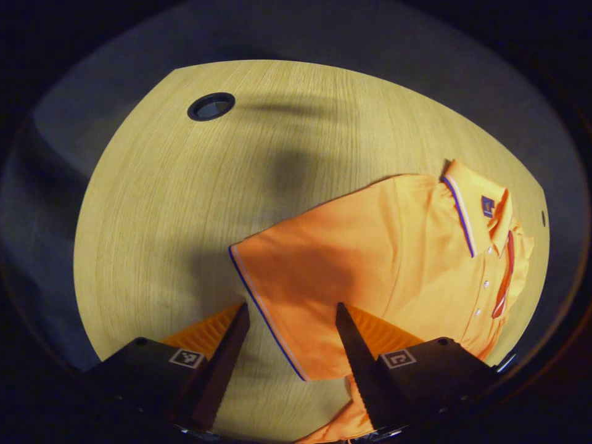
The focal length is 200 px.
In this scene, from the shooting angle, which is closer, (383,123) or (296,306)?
(296,306)

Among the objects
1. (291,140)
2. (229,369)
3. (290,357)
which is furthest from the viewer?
(291,140)

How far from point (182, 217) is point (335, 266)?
13.8cm

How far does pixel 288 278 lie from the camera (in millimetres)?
145

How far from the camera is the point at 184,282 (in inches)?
5.62

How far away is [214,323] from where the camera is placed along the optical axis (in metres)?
0.105

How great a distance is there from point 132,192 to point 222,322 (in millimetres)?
175

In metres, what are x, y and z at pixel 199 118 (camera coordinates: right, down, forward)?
(-0.108, -0.133, 0.175)

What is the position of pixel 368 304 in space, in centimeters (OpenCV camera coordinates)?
(6.1, 7.8, 14.5)

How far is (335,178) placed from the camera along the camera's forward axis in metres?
0.168

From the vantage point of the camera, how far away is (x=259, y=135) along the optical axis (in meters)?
0.172

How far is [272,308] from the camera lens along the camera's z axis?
139 millimetres

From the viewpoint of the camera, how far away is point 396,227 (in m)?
0.160

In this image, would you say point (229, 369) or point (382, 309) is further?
point (382, 309)

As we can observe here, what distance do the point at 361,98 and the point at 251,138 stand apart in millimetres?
151

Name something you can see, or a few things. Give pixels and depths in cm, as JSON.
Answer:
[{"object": "pale wood-grain table", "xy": [174, 203], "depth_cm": 15.5}]

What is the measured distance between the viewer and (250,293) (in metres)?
0.141

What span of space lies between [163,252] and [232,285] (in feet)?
0.238
